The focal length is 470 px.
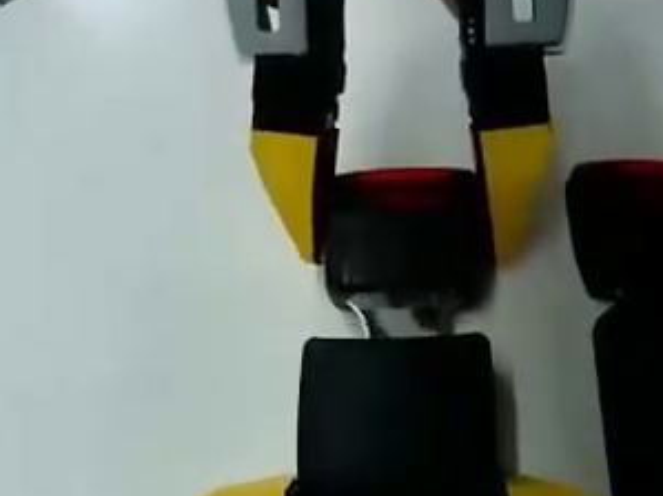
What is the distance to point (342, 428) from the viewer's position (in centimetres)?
10.5

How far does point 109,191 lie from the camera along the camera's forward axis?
8.55 inches

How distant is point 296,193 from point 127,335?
9.0cm

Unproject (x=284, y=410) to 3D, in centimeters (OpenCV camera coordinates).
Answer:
(-1.6, 5.2, 14.5)

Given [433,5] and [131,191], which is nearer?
[131,191]

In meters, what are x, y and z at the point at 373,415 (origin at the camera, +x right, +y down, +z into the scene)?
(0.009, 0.039, 0.105)

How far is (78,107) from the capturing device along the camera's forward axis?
270 millimetres

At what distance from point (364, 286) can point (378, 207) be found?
0.087 feet

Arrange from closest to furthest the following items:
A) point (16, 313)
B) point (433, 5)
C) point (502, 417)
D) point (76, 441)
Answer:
point (502, 417) < point (76, 441) < point (16, 313) < point (433, 5)

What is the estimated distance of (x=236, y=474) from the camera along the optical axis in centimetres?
13.7

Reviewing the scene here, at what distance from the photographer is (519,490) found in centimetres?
8.7

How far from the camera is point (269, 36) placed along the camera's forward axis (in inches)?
5.05

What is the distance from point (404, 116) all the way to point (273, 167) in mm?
82

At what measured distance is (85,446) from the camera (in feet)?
0.496

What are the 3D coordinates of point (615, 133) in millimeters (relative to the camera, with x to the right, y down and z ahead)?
(123, -51, 175)

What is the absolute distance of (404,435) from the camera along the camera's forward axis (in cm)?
10.1

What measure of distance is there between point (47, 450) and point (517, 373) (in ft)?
0.592

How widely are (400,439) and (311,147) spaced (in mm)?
87

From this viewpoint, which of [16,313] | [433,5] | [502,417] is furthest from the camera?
[433,5]

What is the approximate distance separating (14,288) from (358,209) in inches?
7.14

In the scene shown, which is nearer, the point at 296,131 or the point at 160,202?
the point at 296,131

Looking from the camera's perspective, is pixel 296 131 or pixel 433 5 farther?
pixel 433 5

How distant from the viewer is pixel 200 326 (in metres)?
0.167
